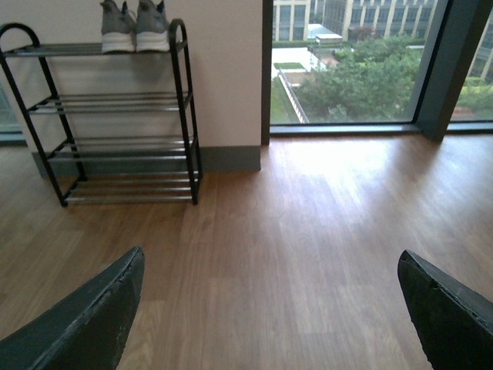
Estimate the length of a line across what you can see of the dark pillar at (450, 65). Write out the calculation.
Physical size ≈ 14.4 cm
Endpoints: (434, 60), (467, 72)
Size in the image = sqrt((467 - 434)^2 + (72 - 60)^2) = 35 px
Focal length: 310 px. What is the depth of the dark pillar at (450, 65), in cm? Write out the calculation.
Distance from the camera = focal length * physical size / size in the image = 310 * 14.4 / 35 = 127.5 cm
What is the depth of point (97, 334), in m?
0.073
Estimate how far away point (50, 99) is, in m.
1.020
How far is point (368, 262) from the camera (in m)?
0.807
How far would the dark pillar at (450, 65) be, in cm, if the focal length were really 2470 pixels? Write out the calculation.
Distance from the camera = focal length * physical size / size in the image = 2470 * 14.4 / 35 = 1016.2 cm
